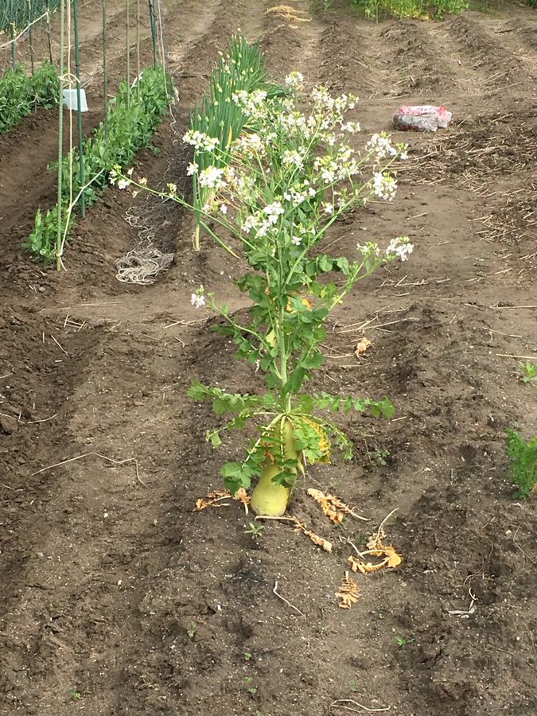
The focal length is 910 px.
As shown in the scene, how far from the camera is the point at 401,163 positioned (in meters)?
8.09

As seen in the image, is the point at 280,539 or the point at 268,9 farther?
the point at 268,9

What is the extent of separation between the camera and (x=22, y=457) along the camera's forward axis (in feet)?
13.8

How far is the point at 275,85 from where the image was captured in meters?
9.67

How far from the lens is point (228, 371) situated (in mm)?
4574

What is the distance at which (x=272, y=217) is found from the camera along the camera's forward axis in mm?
3033

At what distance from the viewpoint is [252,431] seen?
4117mm

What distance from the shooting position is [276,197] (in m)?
3.30

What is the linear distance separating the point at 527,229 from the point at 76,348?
3.28 metres

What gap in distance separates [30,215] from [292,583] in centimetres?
440

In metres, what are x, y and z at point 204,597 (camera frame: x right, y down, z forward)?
(-0.22, 0.83, 3.13)

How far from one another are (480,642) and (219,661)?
84 centimetres

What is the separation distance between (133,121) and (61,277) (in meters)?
2.68

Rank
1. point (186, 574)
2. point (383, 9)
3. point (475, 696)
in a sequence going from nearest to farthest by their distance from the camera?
point (475, 696), point (186, 574), point (383, 9)

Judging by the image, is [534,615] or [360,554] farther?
[360,554]

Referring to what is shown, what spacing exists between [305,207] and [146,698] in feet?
6.38

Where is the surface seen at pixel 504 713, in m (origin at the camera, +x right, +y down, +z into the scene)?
(0.69, 1.03, 2.63)

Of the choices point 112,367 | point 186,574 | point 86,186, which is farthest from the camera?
point 86,186

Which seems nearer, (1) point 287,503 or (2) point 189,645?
(2) point 189,645

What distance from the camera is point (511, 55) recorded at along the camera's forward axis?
1203 centimetres

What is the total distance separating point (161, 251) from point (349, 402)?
146 inches

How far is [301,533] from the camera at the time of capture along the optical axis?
138 inches

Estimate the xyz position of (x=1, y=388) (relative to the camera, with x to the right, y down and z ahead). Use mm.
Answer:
(-1377, 158, 4668)
